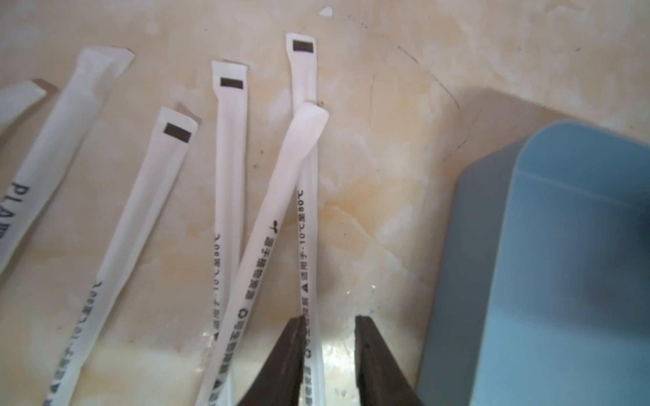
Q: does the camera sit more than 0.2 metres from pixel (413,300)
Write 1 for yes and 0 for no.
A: 0
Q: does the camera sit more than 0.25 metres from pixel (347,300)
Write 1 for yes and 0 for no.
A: 0
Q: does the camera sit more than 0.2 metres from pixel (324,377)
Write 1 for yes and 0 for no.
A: 0
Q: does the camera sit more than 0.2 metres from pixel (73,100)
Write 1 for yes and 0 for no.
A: 0
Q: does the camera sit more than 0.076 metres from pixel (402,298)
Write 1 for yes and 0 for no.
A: 1
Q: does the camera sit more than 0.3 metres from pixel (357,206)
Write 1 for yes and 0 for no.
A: 0
